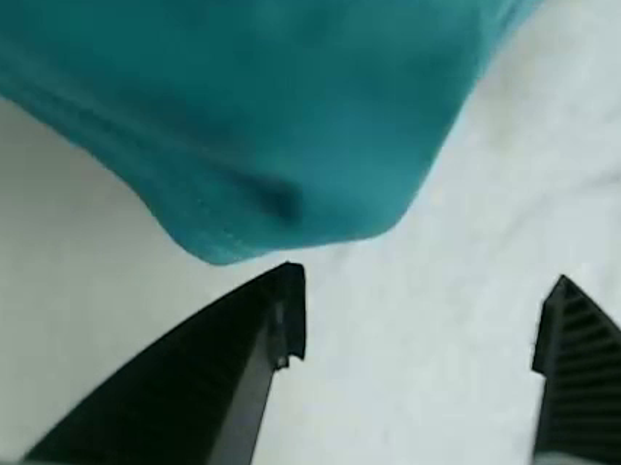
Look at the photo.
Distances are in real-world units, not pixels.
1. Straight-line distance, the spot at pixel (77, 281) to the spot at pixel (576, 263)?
Roughly 0.120 metres in a straight line.
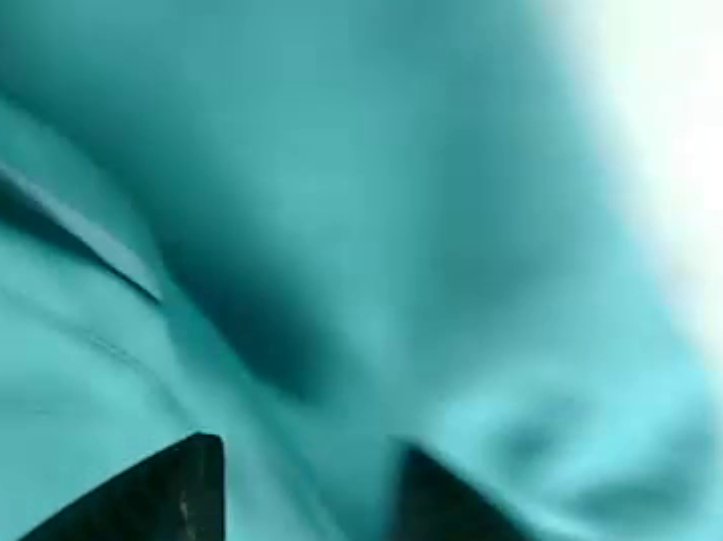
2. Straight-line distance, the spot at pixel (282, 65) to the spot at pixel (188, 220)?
Roughly 0.026 metres in a straight line.
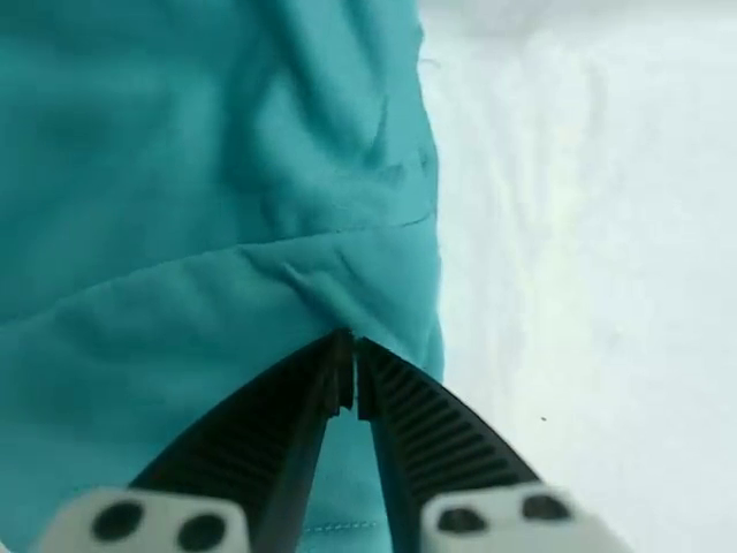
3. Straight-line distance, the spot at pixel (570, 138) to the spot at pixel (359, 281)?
Roughly 0.059 metres in a straight line.
